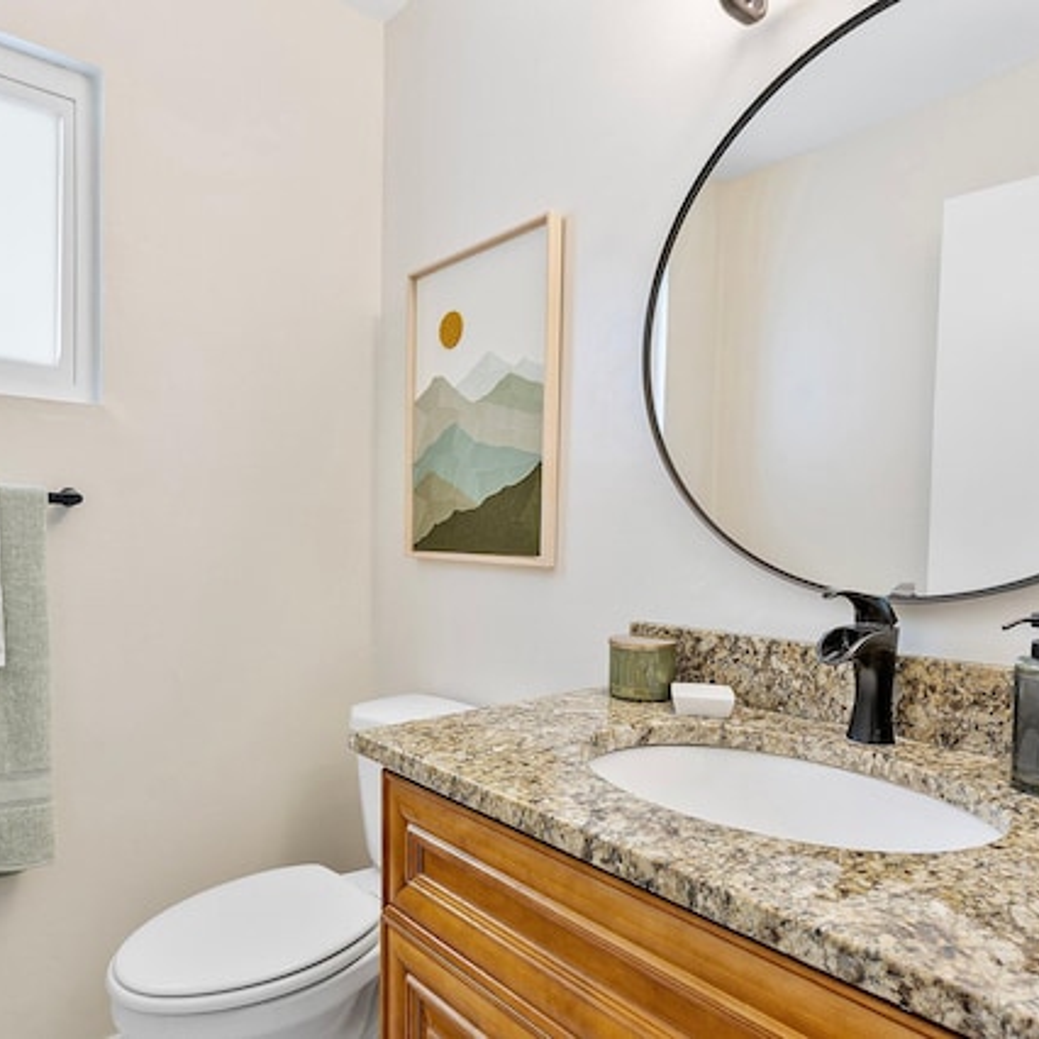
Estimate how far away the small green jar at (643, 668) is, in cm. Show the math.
Edge pixels: (608, 668), (676, 668)
Physical size: about 10.6 cm
Size in the image = 676 - 608 = 68 px
Focal length: about 730 px
Distance from the camera = focal length * physical size / size in the image = 730 * 10.6 / 68 = 113.8 cm
